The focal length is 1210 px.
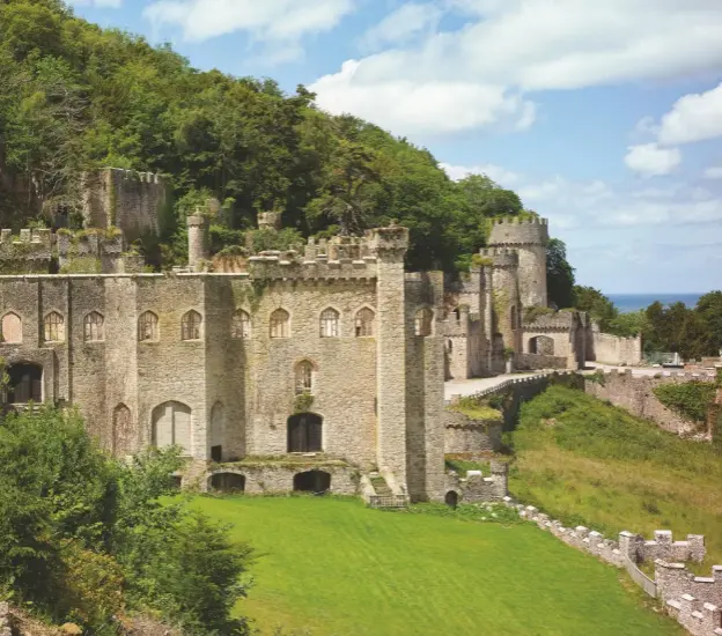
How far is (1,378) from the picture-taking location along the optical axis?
41.9m

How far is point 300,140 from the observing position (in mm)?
72938

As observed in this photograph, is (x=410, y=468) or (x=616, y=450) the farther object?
(x=616, y=450)

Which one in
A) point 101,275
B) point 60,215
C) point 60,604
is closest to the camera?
point 60,604

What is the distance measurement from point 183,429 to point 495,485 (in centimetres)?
1149

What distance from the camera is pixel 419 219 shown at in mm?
75938

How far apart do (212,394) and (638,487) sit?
19607mm

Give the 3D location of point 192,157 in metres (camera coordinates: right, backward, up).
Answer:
(-9.34, -67.06, 8.90)

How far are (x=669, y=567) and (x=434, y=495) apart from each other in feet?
38.8

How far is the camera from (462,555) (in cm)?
3562

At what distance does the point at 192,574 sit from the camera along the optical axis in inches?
993

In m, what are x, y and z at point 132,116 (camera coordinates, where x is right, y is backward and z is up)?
(-12.96, -68.50, 11.45)

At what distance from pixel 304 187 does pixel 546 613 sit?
43523 mm

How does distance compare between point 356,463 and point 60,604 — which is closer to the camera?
point 60,604

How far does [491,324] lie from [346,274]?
34.5 m

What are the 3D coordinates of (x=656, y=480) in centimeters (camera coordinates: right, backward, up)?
(1327, -5422, -730)

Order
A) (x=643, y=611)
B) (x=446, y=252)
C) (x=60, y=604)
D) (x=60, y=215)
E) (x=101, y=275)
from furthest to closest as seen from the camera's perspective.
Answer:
1. (x=446, y=252)
2. (x=60, y=215)
3. (x=101, y=275)
4. (x=643, y=611)
5. (x=60, y=604)

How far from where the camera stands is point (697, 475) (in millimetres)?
57250

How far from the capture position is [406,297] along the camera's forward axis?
43.6 m

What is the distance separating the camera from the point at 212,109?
233 feet

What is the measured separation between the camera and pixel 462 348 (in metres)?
71.4

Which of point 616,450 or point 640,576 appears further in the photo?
point 616,450

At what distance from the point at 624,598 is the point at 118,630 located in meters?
16.5
